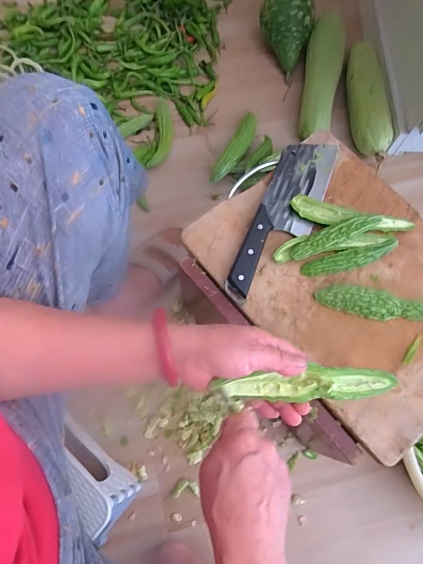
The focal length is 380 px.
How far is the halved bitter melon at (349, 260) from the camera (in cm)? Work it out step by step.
Opposite edges: (300, 270), (396, 247)
Actual span parallel to the image plane ~ 13.6 cm
Span in the image = sqrt((396 - 300)**2 + (270 - 247)**2) = 99 px
Depth = focal length * actual span / span in the image = 380 * 13.6 / 99 = 52.2 cm
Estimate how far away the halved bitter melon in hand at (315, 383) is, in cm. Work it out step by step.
Opposite edges: (213, 388), (396, 377)
Actual span parallel to the image plane ~ 17.9 cm
Span in the image = sqrt((396 - 213)**2 + (388 - 377)**2) = 183 px
Depth = focal length * actual span / span in the image = 380 * 17.9 / 183 = 37.2 cm
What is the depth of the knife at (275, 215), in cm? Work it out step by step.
Opposite edges: (311, 145), (243, 300)
Actual span parallel to the image plane ~ 24.1 cm
Span in the image = sqrt((311 - 243)**2 + (300 - 145)**2) = 169 px
Depth = focal length * actual span / span in the image = 380 * 24.1 / 169 = 54.2 cm
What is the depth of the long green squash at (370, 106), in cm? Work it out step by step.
Opposite edges: (357, 43), (376, 156)
Actual span parallel to the image plane ~ 25.7 cm
Span in the image = sqrt((376 - 357)**2 + (156 - 43)**2) = 115 px
Depth = focal length * actual span / span in the image = 380 * 25.7 / 115 = 84.9 cm
